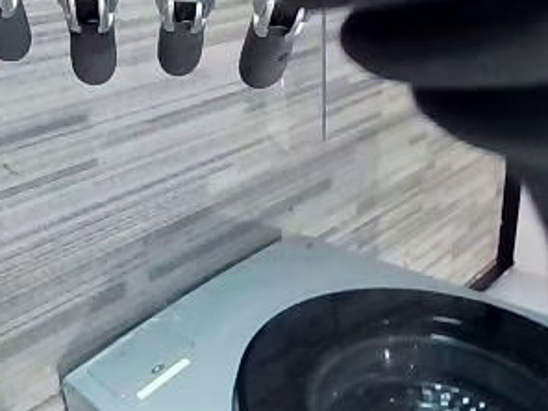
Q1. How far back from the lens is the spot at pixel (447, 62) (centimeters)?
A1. About 6.9 cm.

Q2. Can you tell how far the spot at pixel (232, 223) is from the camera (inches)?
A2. 40.4 in from the camera.

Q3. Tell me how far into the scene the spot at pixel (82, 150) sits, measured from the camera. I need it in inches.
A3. Depth: 29.5 in.

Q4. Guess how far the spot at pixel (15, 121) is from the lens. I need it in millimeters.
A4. Its depth is about 666 mm.

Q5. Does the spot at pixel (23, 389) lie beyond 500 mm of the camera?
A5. yes

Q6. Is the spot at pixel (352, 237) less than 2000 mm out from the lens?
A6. yes

